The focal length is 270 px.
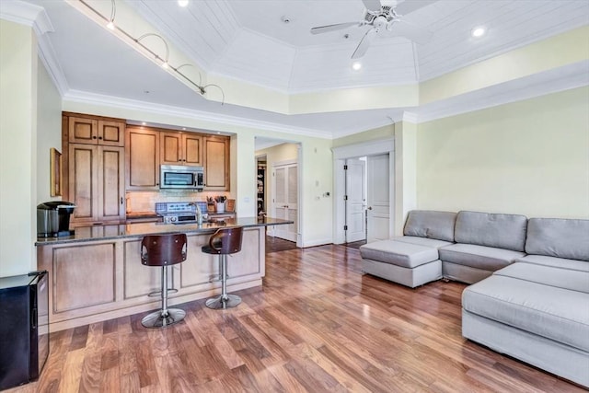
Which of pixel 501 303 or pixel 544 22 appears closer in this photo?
pixel 501 303

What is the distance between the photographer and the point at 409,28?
8.61 feet

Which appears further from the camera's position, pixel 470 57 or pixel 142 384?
pixel 470 57

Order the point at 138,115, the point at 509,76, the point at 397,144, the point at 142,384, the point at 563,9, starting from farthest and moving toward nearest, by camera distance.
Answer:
the point at 397,144 > the point at 138,115 > the point at 509,76 > the point at 563,9 > the point at 142,384

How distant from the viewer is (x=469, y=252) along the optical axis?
3.64 metres

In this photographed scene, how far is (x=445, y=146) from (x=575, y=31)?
2.02m

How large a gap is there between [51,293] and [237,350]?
5.99ft

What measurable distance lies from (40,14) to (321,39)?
3.03m

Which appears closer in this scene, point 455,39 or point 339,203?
point 455,39

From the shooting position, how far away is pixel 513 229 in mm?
3693

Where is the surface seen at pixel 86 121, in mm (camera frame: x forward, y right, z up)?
(3889, -2935, 1067)

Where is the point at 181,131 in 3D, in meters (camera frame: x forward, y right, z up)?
(4.92, -2.02, 1.17)

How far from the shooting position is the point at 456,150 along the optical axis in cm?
455

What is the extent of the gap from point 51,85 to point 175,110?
162 centimetres

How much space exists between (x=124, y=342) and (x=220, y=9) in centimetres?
355

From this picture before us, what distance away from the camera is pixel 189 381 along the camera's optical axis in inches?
76.0

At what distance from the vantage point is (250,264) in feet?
12.3

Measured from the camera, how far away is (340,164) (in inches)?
257

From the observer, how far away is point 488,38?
3398mm

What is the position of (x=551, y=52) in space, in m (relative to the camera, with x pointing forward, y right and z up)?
(3.11, 2.91, 1.64)

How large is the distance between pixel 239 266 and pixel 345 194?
12.0ft

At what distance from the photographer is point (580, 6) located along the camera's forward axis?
279 cm

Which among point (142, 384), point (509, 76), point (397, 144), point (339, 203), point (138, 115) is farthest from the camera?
point (339, 203)
